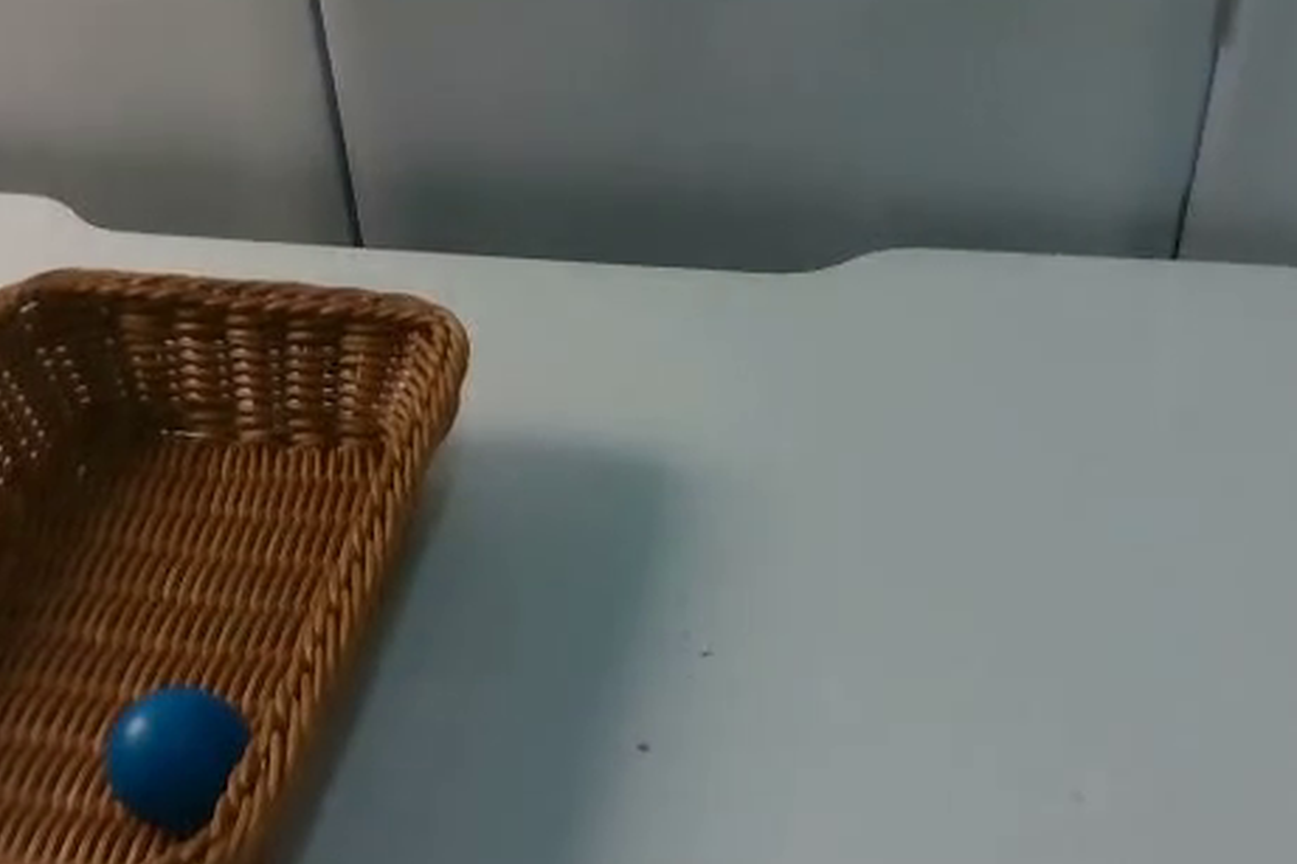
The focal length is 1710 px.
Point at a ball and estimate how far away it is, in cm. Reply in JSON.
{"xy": [175, 755], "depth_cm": 49.9}
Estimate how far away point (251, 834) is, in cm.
45.4
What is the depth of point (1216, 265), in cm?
75.4
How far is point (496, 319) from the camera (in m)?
0.744
